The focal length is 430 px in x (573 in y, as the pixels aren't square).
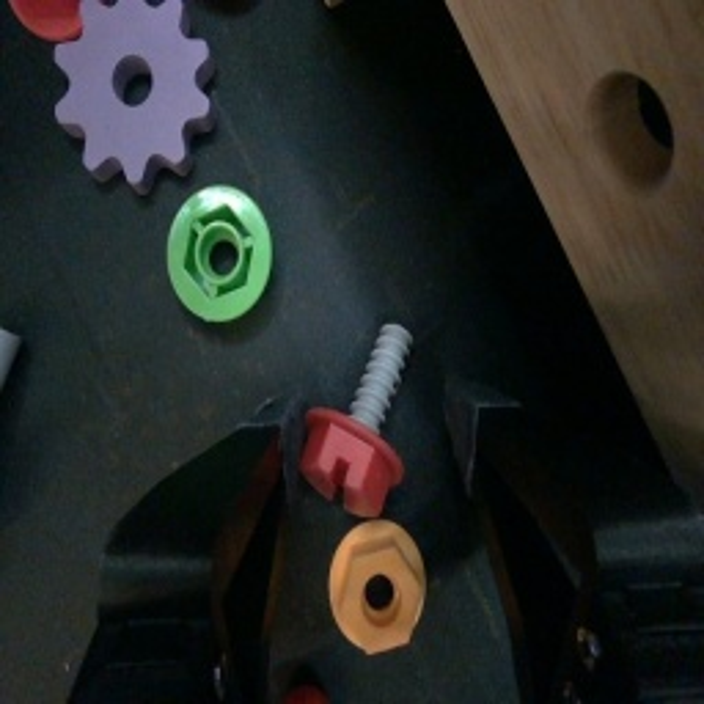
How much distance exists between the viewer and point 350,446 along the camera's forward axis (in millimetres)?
114

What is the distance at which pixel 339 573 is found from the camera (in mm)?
134

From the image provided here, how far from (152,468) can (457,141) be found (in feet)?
0.428

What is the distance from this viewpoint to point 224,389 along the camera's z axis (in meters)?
0.139

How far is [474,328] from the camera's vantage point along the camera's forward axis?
0.145m

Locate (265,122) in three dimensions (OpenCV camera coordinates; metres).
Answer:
(-0.030, -0.058, 0.146)

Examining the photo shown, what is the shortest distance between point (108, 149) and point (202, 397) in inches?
2.58

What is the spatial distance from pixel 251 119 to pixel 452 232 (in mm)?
74

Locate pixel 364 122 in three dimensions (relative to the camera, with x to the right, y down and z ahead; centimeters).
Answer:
(0.3, -5.9, 14.8)

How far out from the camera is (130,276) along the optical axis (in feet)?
0.459

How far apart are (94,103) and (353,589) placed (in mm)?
140

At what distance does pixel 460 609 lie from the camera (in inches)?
5.46

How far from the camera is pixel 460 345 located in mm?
144

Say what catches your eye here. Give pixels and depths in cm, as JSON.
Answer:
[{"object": "red screw", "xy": [353, 441], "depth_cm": 11.5}, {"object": "green nut", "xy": [221, 248], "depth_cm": 13.9}, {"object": "purple gear", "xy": [133, 116], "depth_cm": 13.7}, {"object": "orange nut", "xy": [378, 584], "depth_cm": 13.7}]

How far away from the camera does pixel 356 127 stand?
148mm
